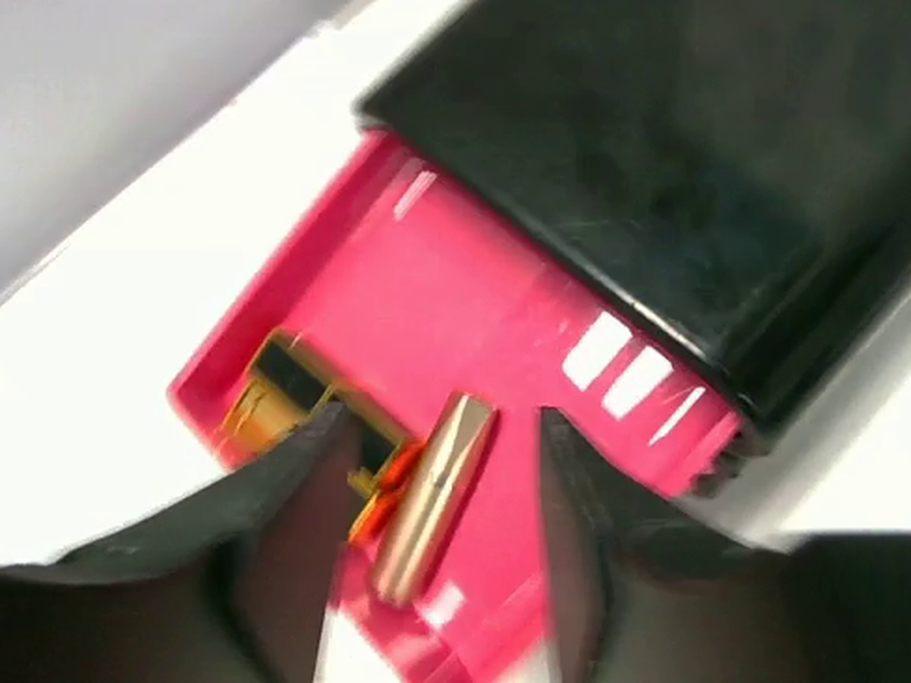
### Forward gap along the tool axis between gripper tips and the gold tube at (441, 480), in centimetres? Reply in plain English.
4.8cm in the pointing direction.

